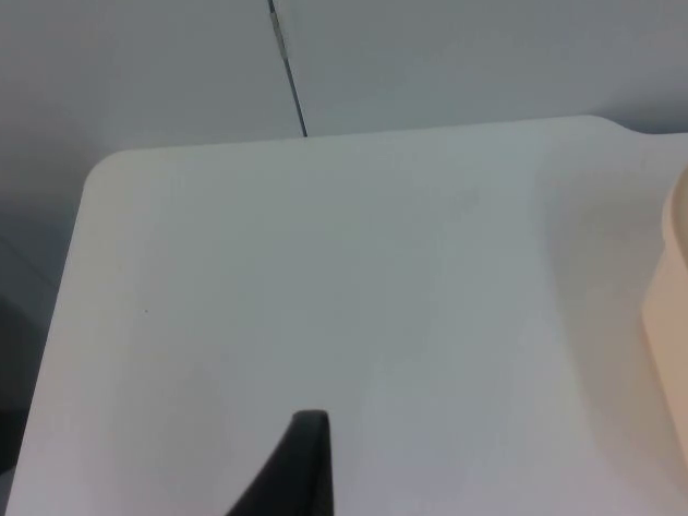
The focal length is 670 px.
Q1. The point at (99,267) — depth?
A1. 60.5 centimeters

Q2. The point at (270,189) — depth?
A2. 63.2 centimeters

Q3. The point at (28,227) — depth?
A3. 79.9 centimeters

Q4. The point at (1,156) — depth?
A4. 68.4 centimeters

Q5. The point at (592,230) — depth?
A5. 56.8 centimeters

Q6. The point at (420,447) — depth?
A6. 48.6 centimeters

